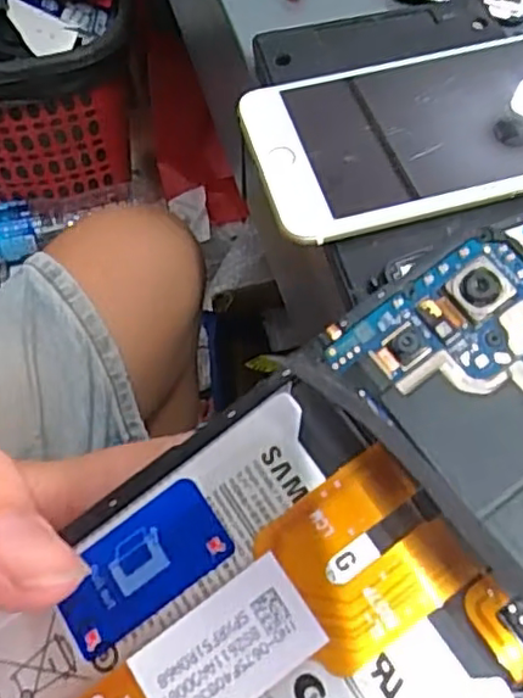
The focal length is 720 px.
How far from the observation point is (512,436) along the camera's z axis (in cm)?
13.2

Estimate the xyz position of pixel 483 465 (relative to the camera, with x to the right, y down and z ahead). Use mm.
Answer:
(40, 21, 132)

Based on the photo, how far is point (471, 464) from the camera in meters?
0.13

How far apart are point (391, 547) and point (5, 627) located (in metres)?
0.07

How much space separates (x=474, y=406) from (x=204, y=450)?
0.05 m

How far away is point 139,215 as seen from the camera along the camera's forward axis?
52.4cm

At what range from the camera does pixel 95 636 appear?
0.14 m

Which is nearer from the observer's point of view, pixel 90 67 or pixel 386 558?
pixel 386 558

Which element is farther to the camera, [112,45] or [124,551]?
[112,45]

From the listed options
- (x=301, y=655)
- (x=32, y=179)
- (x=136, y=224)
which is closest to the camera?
(x=301, y=655)

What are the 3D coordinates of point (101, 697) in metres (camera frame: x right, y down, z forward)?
(-0.028, 0.060, 0.130)

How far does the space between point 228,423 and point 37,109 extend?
2.844ft

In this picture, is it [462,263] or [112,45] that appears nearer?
[462,263]

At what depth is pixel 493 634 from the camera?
12.6 centimetres

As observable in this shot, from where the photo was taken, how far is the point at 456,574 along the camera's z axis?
12.9 cm

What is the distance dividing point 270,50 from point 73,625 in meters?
0.25

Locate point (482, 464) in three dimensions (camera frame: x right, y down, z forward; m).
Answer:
(0.040, 0.021, 0.132)

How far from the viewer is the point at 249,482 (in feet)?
0.45

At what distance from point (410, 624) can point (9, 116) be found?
911 millimetres

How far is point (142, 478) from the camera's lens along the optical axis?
14.3 cm

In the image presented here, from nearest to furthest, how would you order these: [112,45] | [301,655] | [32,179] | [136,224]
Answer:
[301,655] < [136,224] < [112,45] < [32,179]

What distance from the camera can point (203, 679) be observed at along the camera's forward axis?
13.0 centimetres
